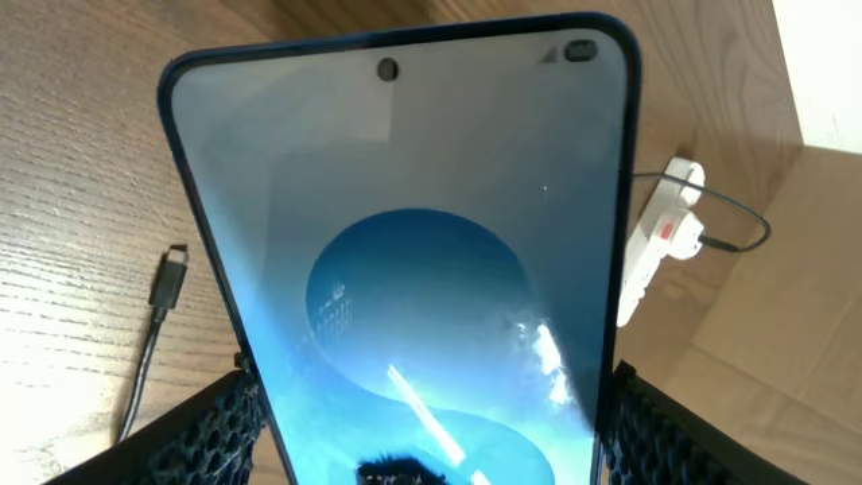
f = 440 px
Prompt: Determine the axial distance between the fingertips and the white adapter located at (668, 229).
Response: Looks like 353 millimeters.

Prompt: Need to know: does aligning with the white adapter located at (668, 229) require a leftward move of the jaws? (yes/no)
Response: no

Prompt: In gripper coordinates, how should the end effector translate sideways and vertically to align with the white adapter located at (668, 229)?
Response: The gripper should go 250 millimeters right and 119 millimeters down.

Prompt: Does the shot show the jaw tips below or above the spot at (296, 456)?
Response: In the shot, the jaw tips are above the spot at (296, 456).

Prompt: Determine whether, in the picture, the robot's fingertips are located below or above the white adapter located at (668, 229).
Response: The robot's fingertips appear below the white adapter located at (668, 229) in the picture.

